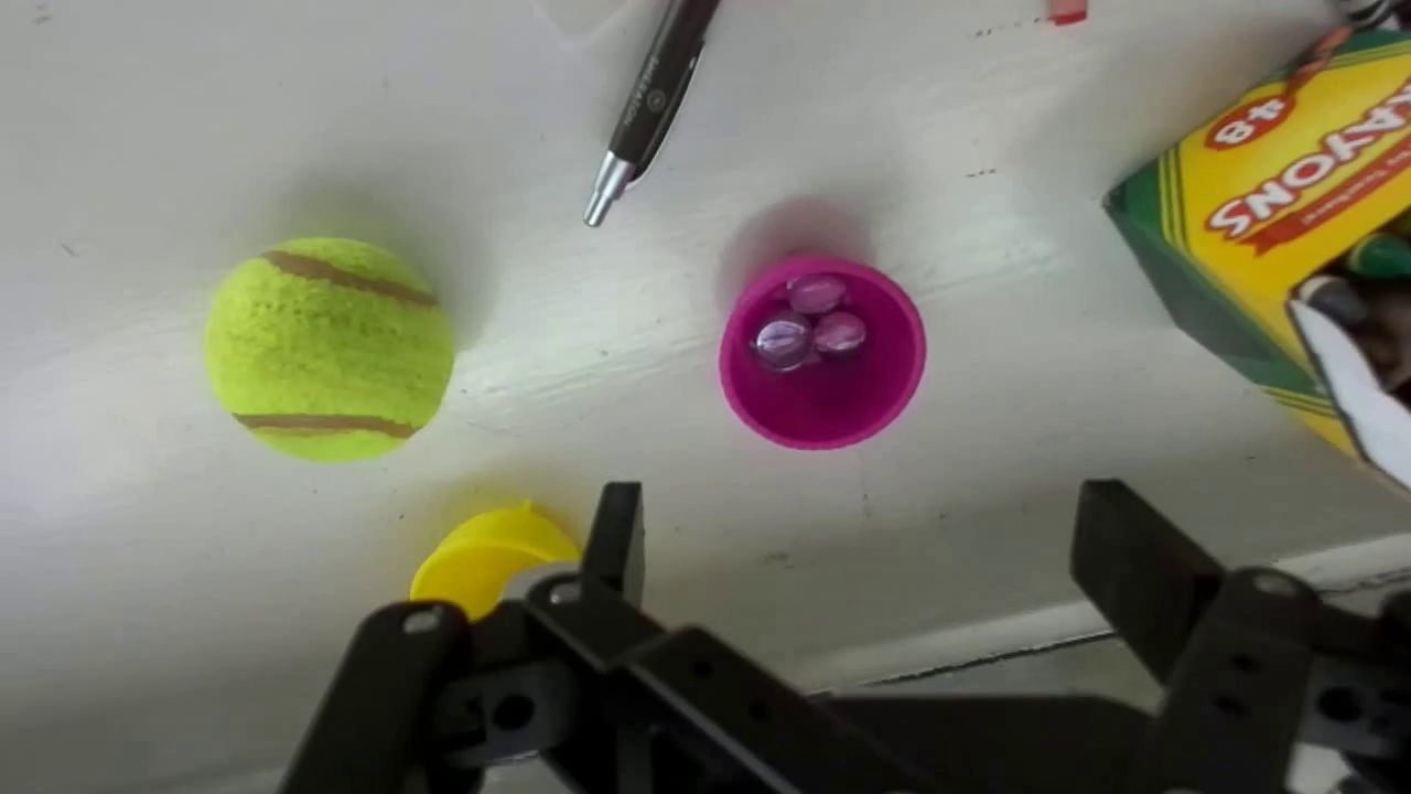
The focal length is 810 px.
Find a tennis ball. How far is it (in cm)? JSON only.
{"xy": [331, 349], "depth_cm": 20.1}
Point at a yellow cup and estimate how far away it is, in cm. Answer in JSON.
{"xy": [507, 542], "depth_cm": 26.3}
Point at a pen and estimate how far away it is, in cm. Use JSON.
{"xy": [664, 78], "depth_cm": 21.8}
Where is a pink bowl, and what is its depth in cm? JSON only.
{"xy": [825, 406], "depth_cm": 25.2}
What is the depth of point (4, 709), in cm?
34.0
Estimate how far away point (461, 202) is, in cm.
24.2
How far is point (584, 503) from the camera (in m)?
0.295
